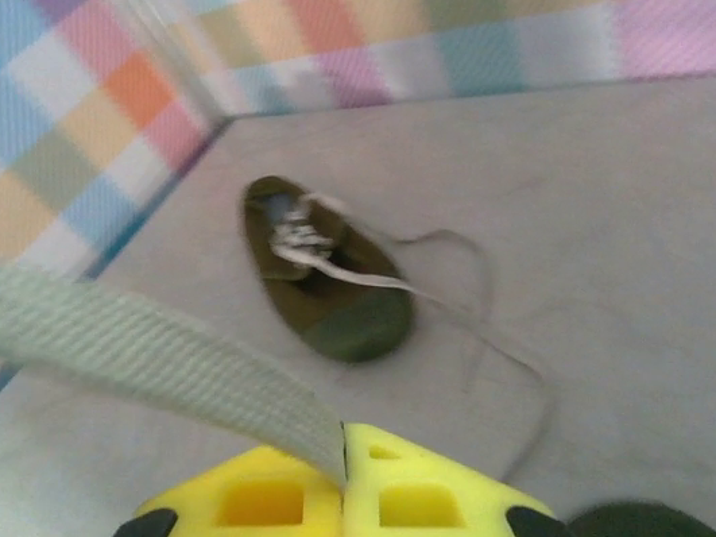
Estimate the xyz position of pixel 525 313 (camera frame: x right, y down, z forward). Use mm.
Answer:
(117, 32, 380)

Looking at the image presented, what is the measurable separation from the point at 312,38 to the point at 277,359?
1.329 feet

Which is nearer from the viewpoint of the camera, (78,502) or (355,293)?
(355,293)

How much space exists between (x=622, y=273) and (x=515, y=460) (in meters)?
0.148

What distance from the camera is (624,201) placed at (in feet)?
1.331

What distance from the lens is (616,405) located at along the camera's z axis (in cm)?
31.5

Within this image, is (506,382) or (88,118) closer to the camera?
(506,382)

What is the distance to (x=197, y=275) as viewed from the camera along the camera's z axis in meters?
0.592

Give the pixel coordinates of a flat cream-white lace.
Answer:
(109,332)

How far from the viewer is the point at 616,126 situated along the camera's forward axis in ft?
1.510

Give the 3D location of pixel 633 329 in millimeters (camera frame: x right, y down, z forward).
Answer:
(172, 38, 339)

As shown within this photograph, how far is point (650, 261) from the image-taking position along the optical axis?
0.365 metres

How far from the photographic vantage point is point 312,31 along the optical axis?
24.84 inches

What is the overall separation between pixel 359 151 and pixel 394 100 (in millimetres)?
95

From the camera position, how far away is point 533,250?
413 millimetres

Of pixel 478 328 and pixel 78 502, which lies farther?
pixel 78 502

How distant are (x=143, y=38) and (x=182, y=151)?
176 mm

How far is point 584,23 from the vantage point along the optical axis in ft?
1.546
